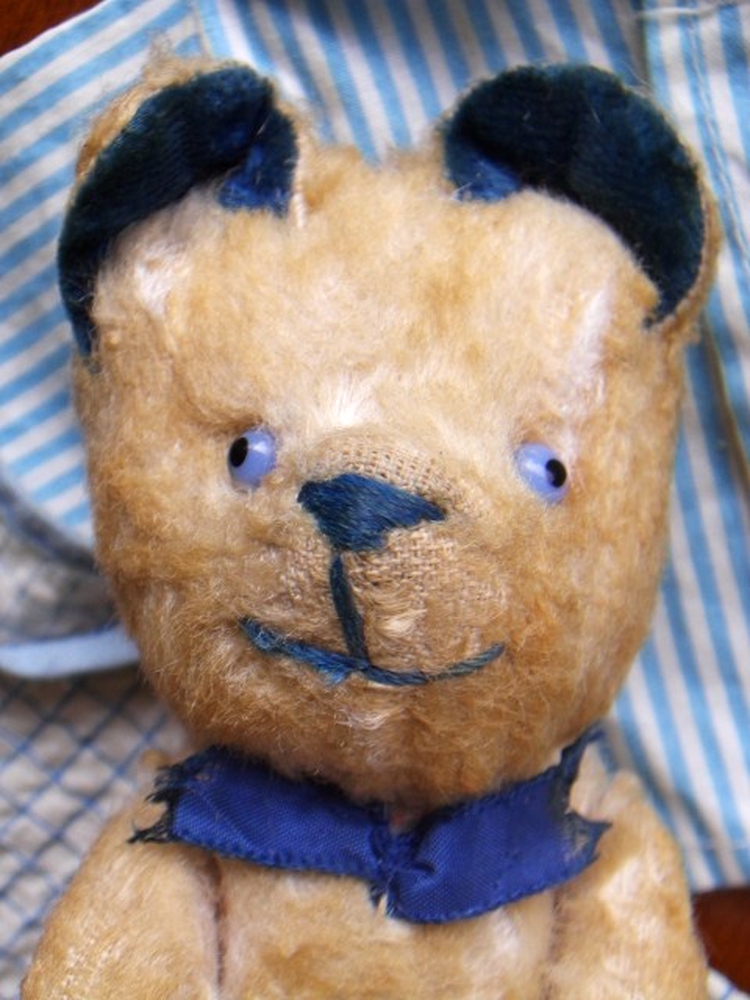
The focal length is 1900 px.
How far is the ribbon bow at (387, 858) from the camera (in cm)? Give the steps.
Edges: (135, 840), (591, 820)
Physical size ≈ 8.7 cm
Size in the image = √((591 − 135)² + (840 − 820)²) = 456 px
Depth = focal length × physical size ÷ size in the image = 1900 × 8.7 ÷ 456 = 36.2 cm
